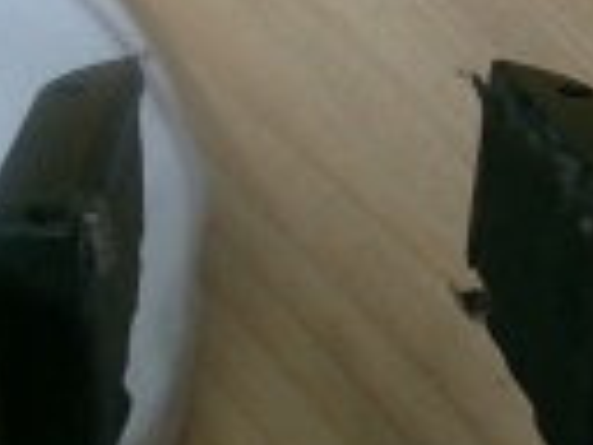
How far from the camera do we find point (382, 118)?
162 millimetres

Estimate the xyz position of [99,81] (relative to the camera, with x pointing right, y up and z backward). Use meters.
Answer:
(-0.020, 0.014, -0.099)

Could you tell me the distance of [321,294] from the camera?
156 mm

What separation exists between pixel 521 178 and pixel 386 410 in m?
0.069

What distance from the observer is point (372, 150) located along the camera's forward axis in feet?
0.528

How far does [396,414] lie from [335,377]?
1.0cm

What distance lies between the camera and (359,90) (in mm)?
163

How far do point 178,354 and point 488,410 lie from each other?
0.046 meters

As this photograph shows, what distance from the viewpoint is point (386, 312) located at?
6.14 inches

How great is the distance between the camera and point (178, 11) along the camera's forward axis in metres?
0.164

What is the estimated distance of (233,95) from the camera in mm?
161

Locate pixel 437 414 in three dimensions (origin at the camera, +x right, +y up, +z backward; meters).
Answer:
(0.020, -0.028, -0.154)

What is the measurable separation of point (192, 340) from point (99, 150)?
0.237 ft

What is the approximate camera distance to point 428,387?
15.4 cm

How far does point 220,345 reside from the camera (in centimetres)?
15.3

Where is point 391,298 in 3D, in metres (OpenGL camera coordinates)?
(0.014, -0.011, -0.156)
